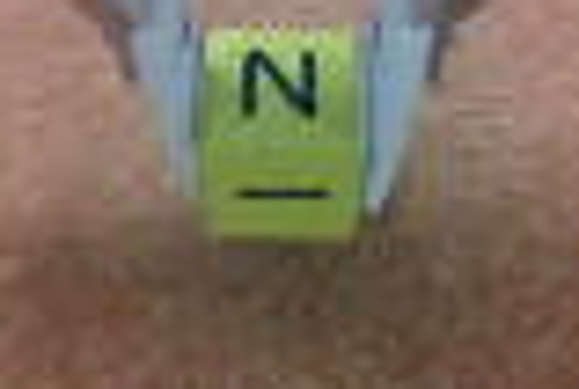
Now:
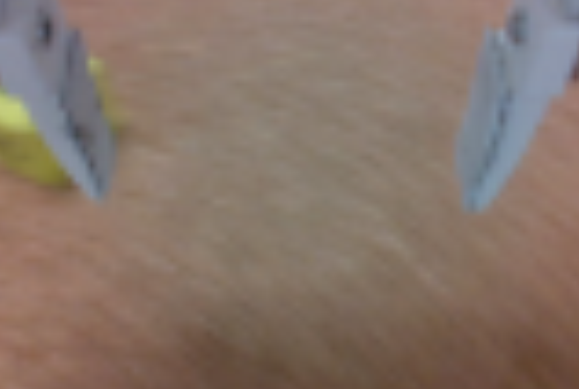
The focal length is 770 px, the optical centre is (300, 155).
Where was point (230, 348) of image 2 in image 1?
out of view
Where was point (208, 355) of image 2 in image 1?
out of view
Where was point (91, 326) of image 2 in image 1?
out of view
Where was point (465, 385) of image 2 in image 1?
out of view
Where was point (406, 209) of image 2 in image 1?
out of view
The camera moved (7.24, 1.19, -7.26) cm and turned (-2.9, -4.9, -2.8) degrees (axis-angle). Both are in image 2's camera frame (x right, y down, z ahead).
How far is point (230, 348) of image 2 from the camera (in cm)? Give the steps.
Same point in image 1: out of view, so can't triangulate
Depth by eye ≈ 23.3 cm
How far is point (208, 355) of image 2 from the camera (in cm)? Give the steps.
Same point in image 1: out of view, so can't triangulate
Depth by eye ≈ 23.2 cm
